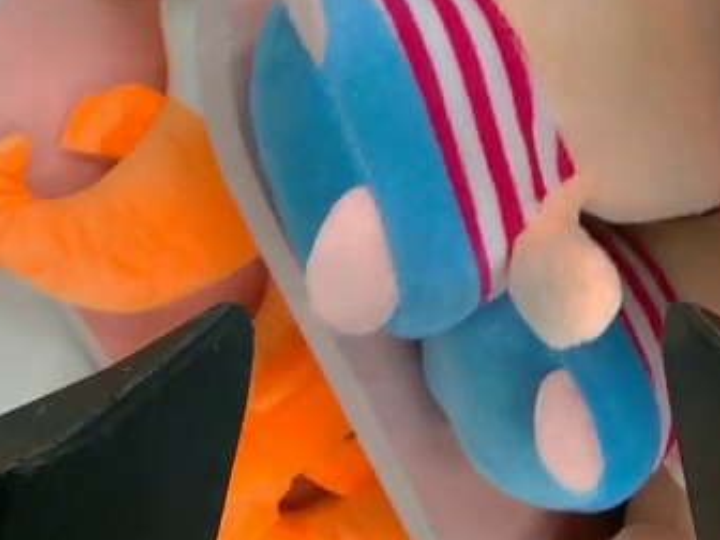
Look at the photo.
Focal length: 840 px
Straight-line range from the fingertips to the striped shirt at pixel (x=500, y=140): 55 millimetres.
